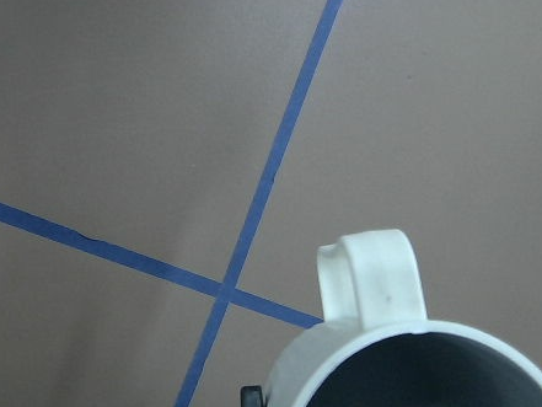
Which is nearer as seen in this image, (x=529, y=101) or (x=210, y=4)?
(x=210, y=4)

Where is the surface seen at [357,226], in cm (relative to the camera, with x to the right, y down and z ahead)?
(6.0, 1.6, 40.5)

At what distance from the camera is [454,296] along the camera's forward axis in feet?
1.456

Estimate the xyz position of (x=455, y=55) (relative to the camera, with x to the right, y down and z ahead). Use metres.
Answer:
(0.133, -0.107, 0.427)

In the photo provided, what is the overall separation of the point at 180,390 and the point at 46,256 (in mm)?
121

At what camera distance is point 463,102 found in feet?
1.422

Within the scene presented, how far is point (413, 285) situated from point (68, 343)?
0.243 metres

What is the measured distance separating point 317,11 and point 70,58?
0.163 metres

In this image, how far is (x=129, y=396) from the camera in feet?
1.146

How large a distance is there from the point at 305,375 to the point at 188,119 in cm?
22.2

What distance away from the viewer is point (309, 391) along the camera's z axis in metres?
0.158

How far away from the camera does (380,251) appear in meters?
0.159

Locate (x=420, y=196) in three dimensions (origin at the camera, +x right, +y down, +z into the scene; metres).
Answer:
(0.108, -0.005, 0.425)

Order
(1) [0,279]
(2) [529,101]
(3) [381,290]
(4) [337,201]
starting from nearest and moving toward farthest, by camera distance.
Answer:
(3) [381,290] < (1) [0,279] < (4) [337,201] < (2) [529,101]

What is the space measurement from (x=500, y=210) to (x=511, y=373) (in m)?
0.300

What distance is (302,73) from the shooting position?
380 mm

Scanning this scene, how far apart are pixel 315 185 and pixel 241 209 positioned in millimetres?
55

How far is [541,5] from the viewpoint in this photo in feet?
1.493

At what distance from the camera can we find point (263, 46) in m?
0.368

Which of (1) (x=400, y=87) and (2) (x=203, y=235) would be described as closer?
(2) (x=203, y=235)

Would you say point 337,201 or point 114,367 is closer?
point 114,367

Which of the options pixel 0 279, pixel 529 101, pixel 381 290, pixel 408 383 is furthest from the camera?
pixel 529 101

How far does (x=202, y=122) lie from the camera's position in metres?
0.355
